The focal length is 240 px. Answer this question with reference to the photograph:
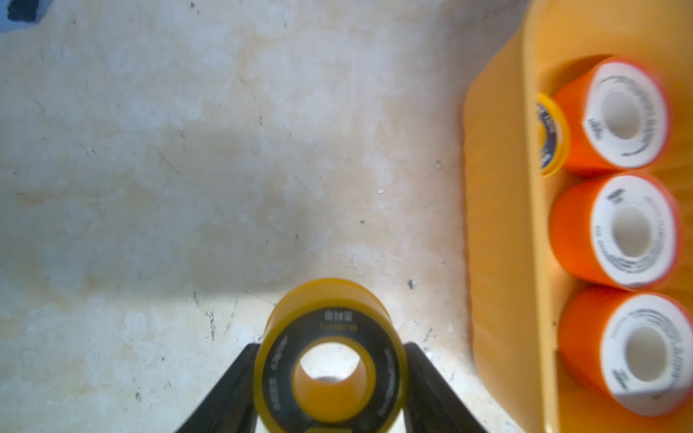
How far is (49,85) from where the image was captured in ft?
0.492

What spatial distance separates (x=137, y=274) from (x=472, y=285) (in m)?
0.211

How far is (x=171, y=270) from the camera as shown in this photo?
0.149 meters

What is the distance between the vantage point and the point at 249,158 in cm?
15.9

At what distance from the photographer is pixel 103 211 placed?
14.8cm

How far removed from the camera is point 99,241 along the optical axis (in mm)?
146

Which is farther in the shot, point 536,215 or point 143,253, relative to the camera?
point 143,253

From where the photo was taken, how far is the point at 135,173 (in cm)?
15.1

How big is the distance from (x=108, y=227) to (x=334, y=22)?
0.640ft

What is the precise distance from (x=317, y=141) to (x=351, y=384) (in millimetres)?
131

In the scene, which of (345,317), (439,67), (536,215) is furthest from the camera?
(439,67)

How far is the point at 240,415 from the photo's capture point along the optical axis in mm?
60

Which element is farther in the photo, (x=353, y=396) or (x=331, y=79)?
(x=331, y=79)

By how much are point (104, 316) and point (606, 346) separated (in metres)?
0.301

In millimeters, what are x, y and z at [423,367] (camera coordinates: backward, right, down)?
(-78, 28, 46)

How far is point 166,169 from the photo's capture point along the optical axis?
0.153 meters

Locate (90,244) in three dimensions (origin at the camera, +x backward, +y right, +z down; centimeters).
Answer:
(-14.6, -14.8, 1.5)

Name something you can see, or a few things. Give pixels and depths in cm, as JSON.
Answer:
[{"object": "black-and-yellow spool", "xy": [326, 300], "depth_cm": 7.8}]
